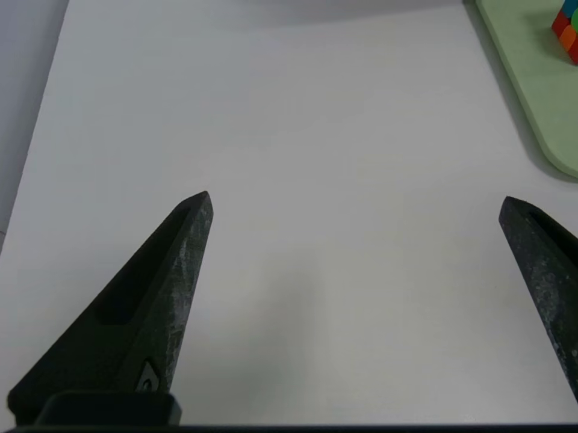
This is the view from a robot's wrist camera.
Q1. Tell me how far into the scene the point at (115, 176) sits, measured from the camera.
(1) 0.192 m
(2) 0.332 m
(3) 0.065 m
(4) 0.111 m
A1. 2

Q2. Which one is farther, camera-wise: the point at (562, 338) or the point at (264, 254)?
(1) the point at (264, 254)
(2) the point at (562, 338)
A2. 1

Q3. Now find how far the point at (362, 364) is from the point at (516, 334).
(1) 0.102 m
(2) 0.046 m
(3) 0.223 m
A3. 1

Q4. I want to know how far the point at (386, 285) is from the camera.
(1) 0.130 m
(2) 0.261 m
(3) 0.524 m
A4. 2

Q5. For my depth test, please say which of the point at (185, 72) and the point at (362, 364) is the farther object.
(1) the point at (185, 72)
(2) the point at (362, 364)
A5. 1

